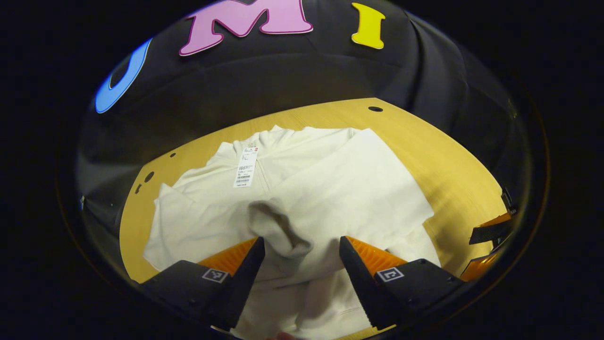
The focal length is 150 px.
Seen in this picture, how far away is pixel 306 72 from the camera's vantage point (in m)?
0.375

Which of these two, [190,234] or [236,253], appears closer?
[236,253]

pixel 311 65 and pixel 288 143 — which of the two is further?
pixel 311 65

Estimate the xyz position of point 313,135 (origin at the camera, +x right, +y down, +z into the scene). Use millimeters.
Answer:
(26, -91, 312)

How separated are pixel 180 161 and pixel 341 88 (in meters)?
0.622

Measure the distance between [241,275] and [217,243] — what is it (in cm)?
10.0

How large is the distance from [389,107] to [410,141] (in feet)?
0.895

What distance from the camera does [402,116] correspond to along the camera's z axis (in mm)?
391

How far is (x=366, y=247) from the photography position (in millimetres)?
108

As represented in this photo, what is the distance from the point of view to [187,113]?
33.9cm

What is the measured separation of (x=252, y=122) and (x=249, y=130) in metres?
0.068

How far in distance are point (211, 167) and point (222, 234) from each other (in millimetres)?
180

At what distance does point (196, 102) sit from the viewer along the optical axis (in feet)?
1.067

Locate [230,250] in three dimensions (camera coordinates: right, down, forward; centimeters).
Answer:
(-5.9, 7.3, 10.3)

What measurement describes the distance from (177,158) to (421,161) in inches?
26.06

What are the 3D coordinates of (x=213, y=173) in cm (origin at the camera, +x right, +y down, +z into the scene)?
(-17.7, 0.0, 27.2)

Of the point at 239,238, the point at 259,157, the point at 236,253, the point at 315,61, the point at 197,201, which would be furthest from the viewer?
the point at 315,61

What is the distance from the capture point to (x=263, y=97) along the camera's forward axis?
41.0 cm

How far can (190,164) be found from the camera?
33.1cm

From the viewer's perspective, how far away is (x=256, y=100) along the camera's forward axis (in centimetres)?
41.1

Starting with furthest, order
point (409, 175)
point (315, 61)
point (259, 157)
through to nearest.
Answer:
point (315, 61), point (259, 157), point (409, 175)

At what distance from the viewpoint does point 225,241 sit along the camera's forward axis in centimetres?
15.2
